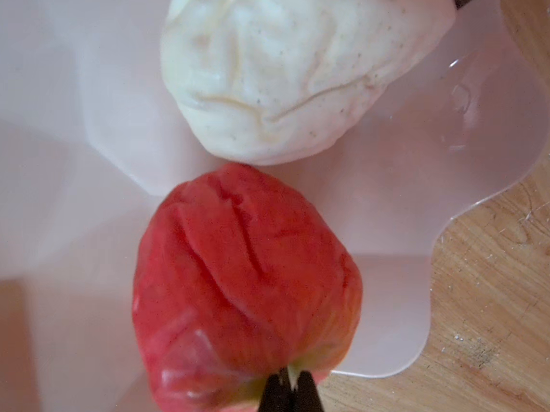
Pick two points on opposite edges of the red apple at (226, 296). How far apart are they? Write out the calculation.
Real span ≈ 6.2 cm
Edge pixels: (138, 347), (334, 235)
Span in pixels = √((334 − 138)² + (347 − 235)²) = 226 px
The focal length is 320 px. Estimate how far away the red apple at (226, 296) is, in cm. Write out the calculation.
Depth = focal length × real span / span in pixels = 320 × 6.2 / 226 = 8.8 cm
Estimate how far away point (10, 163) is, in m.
0.120
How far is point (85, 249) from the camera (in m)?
0.136
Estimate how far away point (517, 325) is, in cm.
27.8
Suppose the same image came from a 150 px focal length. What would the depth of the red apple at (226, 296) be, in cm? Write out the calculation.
Depth = focal length × real span / span in pixels = 150 × 6.2 / 226 = 4.1 cm
